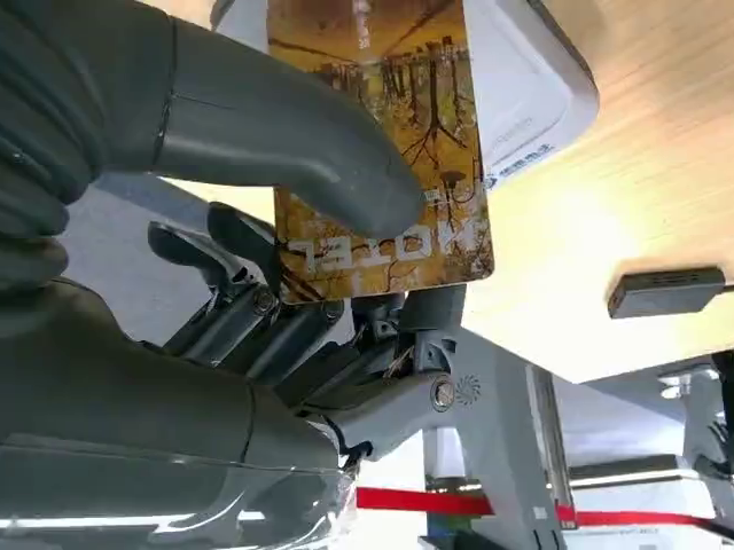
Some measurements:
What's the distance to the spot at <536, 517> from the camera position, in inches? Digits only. 48.9
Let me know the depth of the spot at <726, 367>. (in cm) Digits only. 172.1
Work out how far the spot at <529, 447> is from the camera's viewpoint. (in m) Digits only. 1.358
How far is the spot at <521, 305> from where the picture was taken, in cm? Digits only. 38.1
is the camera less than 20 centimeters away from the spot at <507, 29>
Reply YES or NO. YES.
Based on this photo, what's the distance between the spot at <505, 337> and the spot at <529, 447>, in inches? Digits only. 42.0
